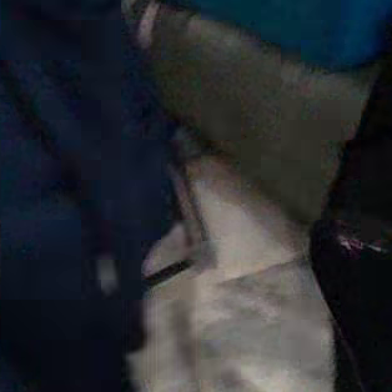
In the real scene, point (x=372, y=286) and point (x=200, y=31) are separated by 90.3 cm, point to point.
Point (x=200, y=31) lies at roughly 93.2 cm from the camera.
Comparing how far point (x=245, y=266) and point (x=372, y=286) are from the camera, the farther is point (x=245, y=266).
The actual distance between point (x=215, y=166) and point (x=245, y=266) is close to 18.6 cm.
